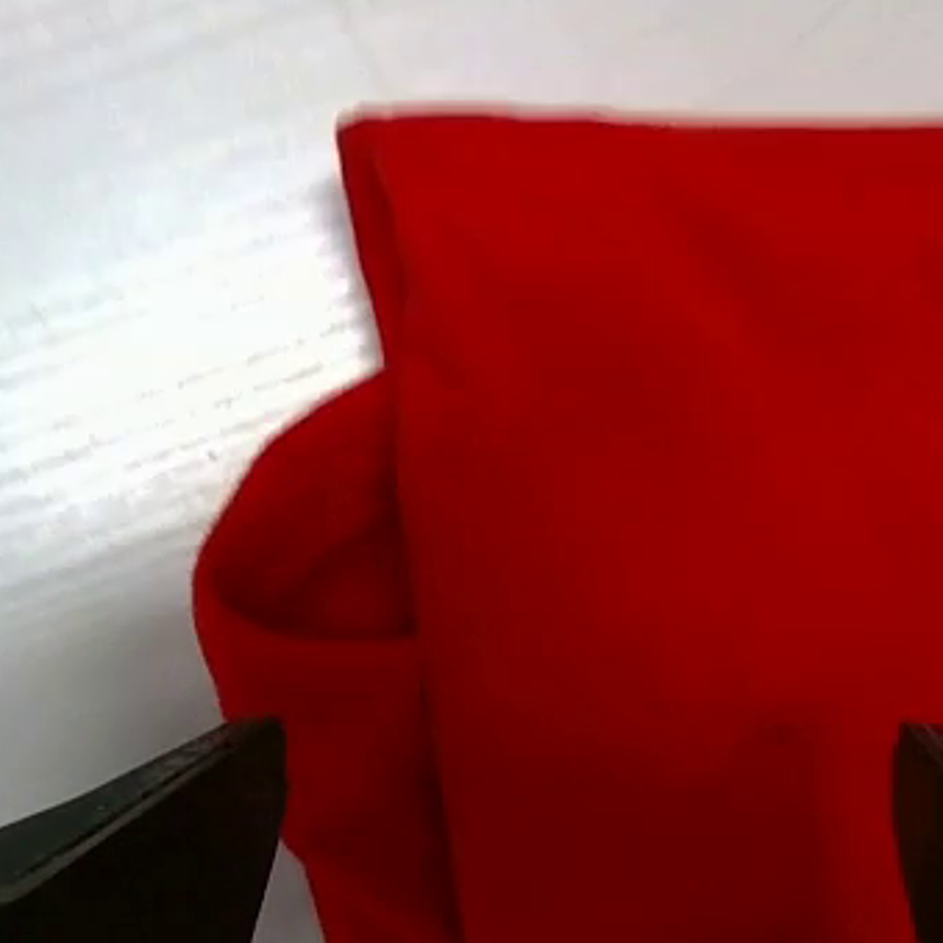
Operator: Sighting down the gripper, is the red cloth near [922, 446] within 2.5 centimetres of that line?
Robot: No
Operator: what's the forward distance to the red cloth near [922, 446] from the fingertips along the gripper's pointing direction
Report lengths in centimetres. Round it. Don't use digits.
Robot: Six centimetres
